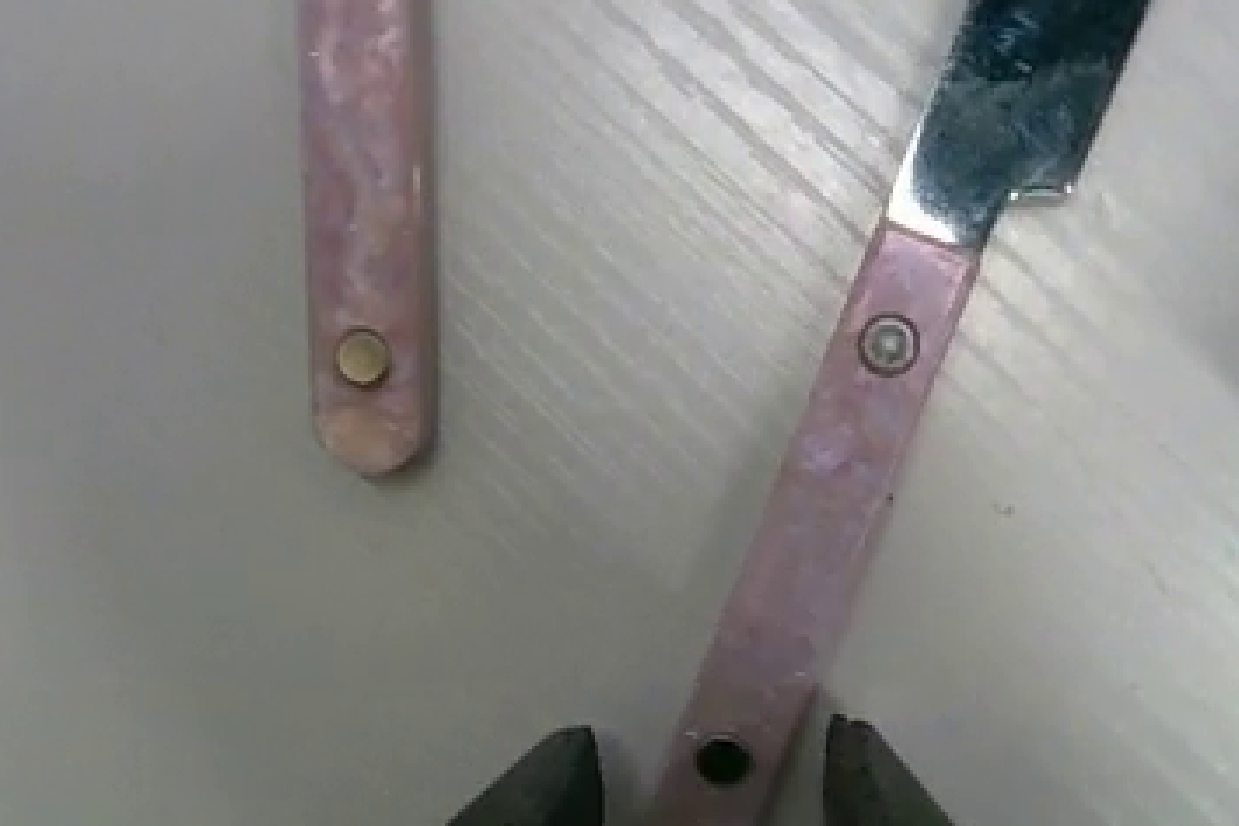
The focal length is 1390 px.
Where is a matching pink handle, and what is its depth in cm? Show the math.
Position in the image: (362, 78)
Opposite edges: (303, 105), (433, 102)
Apparent span = sqrt((433 - 303)^2 + (105 - 102)^2) = 130 px
Actual span: about 1.4 cm
Distance from the camera = focal length * actual span / apparent span = 1390 * 1.4 / 130 = 15.0 cm
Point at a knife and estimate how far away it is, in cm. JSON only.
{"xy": [841, 488], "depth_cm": 14.9}
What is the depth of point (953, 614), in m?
0.15
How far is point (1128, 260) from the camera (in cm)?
14.5
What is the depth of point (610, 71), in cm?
14.7
